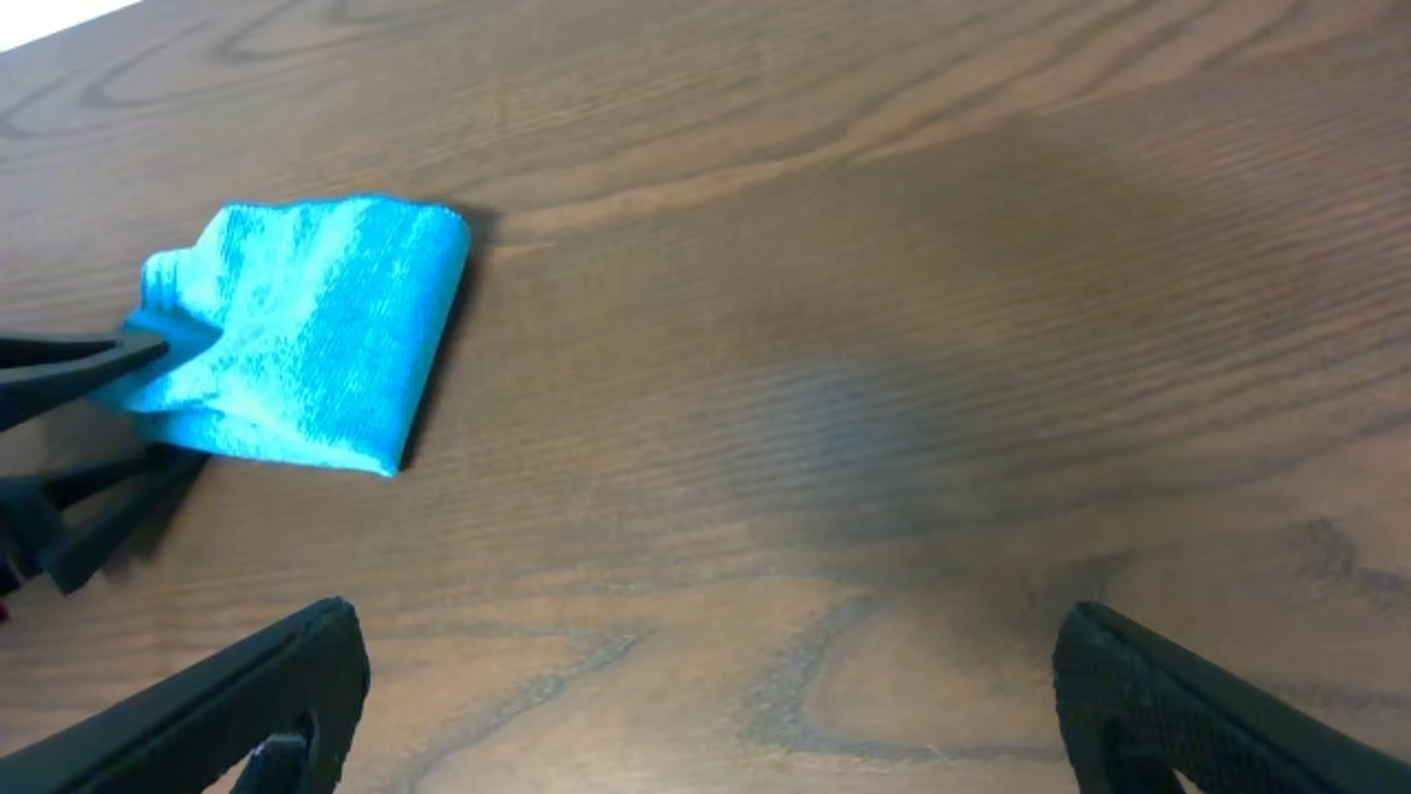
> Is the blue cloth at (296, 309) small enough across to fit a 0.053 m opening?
no
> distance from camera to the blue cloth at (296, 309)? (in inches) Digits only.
11.6
